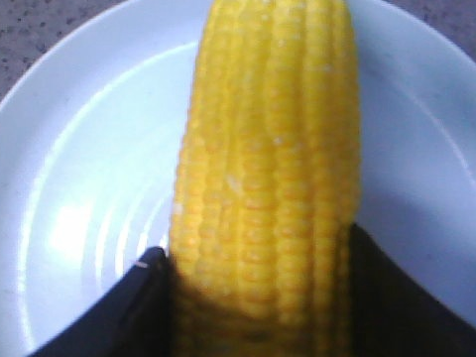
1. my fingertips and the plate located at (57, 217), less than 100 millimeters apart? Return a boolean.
True
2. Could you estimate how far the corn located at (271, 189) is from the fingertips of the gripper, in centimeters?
2.7 centimeters.
